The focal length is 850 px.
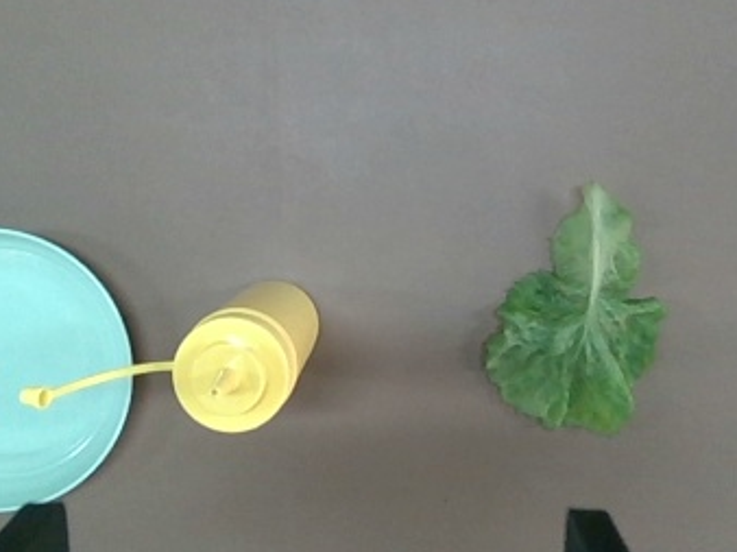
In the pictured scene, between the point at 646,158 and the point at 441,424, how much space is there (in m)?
0.238

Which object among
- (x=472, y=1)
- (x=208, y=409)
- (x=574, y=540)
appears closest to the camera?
(x=574, y=540)

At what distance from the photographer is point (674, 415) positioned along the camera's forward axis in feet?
1.988

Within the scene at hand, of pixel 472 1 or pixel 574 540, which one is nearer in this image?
pixel 574 540

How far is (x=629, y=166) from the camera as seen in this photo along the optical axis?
0.588m

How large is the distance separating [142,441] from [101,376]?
94mm

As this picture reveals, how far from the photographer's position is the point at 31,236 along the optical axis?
0.581m

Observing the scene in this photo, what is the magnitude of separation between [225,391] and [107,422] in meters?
0.201

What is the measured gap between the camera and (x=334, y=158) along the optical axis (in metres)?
0.592

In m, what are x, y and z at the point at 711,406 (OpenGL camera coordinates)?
(0.246, -0.093, -0.605)

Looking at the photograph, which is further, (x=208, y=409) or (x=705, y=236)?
(x=705, y=236)

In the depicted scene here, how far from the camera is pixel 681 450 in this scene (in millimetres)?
608

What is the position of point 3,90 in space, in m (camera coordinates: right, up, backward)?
(-0.259, 0.132, -0.593)

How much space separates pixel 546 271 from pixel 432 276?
0.080 m

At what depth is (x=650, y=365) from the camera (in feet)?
1.972

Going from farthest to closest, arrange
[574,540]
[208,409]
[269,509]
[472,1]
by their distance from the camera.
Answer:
1. [269,509]
2. [472,1]
3. [208,409]
4. [574,540]

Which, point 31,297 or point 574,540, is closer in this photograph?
point 574,540

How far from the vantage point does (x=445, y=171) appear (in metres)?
0.592

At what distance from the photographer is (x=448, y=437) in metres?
0.611

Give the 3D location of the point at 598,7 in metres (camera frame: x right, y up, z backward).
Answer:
(0.161, 0.188, -0.577)

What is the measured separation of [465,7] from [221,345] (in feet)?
0.987

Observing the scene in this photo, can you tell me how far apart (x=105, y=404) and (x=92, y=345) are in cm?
4.2

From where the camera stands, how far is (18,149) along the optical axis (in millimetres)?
597
